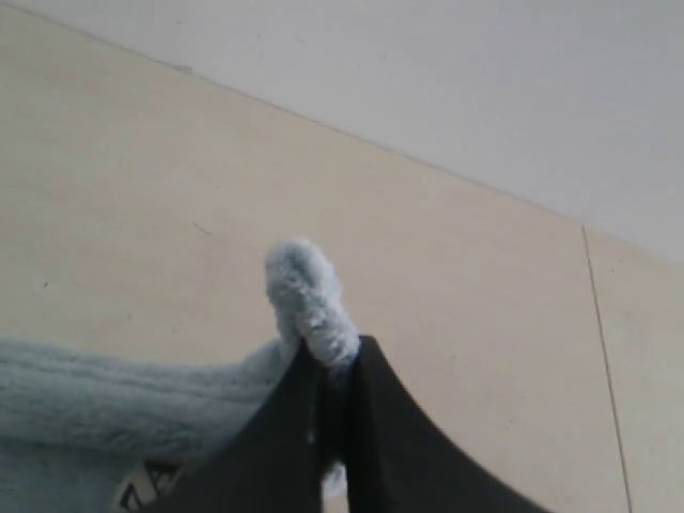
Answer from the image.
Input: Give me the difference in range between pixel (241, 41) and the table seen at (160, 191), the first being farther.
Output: It's 9.9 cm deeper.
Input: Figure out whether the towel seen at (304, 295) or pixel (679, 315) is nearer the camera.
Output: The towel seen at (304, 295) sits closer.
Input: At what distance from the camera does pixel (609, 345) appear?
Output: Somewhere near 61.7 cm.
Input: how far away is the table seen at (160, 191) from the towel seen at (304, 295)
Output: Looks like 48.6 cm.
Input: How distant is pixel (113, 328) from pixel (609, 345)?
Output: Best guess: 53.4 cm.
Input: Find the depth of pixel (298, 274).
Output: Pixel (298, 274) sits about 11.5 cm away.
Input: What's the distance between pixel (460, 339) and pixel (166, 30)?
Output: I'd say 51.9 cm.
